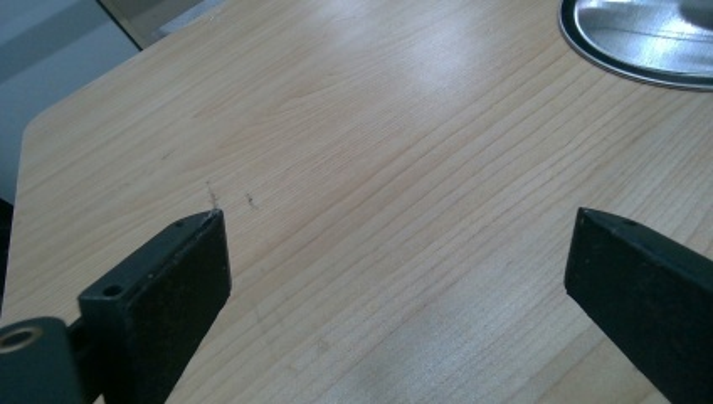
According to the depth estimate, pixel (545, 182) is 17 centimetres from the camera.
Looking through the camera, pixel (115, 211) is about 25 centimetres away.
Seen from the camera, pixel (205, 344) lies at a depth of 18 centimetres.
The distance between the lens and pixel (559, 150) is 18 centimetres.
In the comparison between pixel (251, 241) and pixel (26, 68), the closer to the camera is pixel (251, 241).
